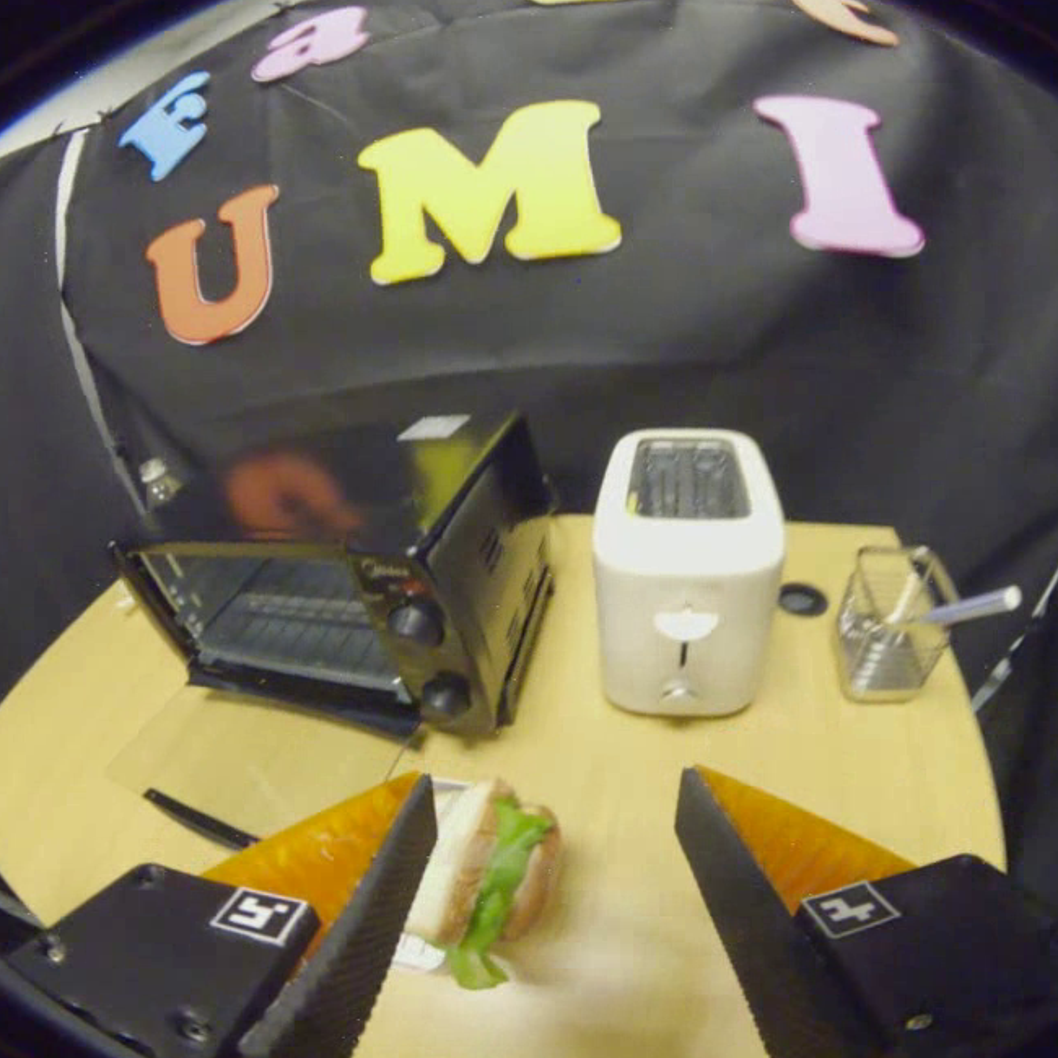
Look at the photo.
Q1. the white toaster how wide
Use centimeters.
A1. It measures about 11.1cm.

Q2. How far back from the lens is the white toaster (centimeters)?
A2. It's about 32.4cm away.

